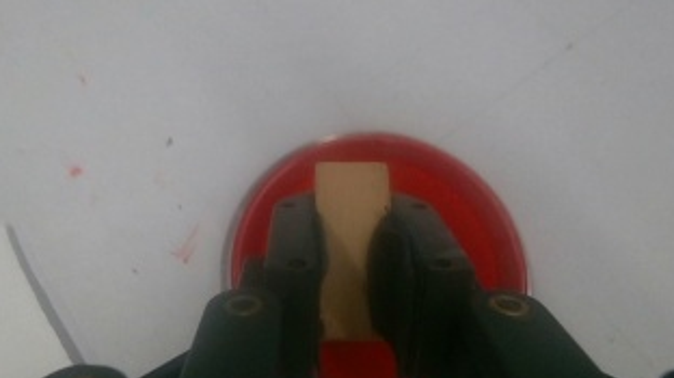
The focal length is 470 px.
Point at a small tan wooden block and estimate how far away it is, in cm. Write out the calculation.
Position in the image: (351, 182)
Opposite edges: (353, 163), (353, 338)
Apparent size = 338 − 163 = 175 px
Real size ≈ 3.6 cm
Depth = focal length × real size / apparent size = 470 × 3.6 / 175 = 9.7 cm
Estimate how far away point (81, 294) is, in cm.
13.0
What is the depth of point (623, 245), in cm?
14.0
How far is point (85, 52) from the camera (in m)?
0.158
